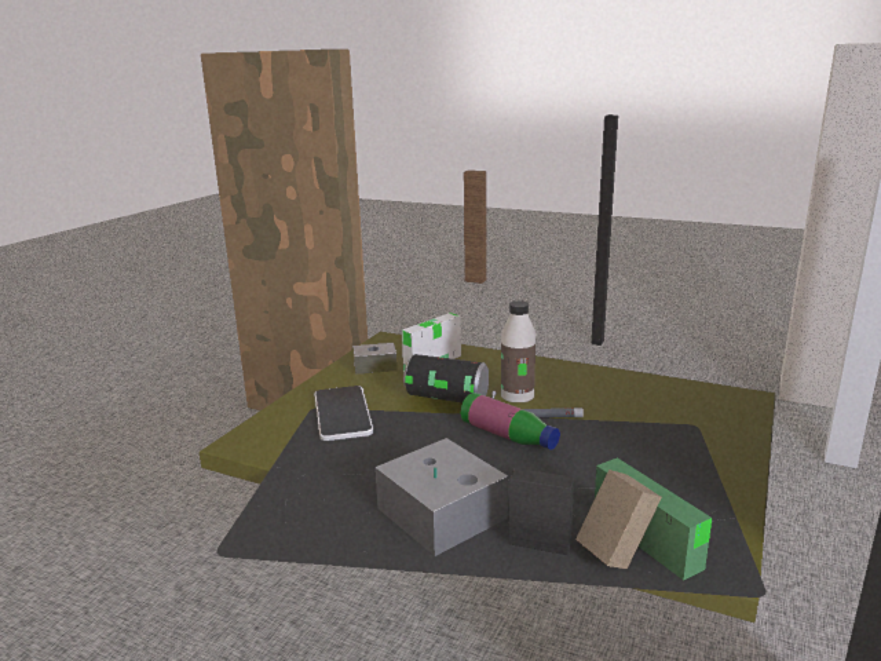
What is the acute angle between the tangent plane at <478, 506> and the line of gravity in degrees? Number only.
0

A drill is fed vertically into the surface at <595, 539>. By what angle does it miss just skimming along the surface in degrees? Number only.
29

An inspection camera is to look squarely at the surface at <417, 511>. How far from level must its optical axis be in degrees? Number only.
0

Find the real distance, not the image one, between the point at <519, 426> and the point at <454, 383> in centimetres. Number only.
15.1

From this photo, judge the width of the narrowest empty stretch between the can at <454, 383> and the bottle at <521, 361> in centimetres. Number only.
1.9

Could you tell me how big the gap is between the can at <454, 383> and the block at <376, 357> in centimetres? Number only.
7.2

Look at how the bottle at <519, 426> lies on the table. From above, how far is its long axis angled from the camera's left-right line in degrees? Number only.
42

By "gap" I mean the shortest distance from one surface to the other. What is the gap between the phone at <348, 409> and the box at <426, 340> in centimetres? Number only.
9.7

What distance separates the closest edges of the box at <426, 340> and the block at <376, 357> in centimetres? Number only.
1.3

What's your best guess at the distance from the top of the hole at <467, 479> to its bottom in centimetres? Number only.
1.1

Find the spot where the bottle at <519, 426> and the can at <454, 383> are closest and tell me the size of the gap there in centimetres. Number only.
1.5

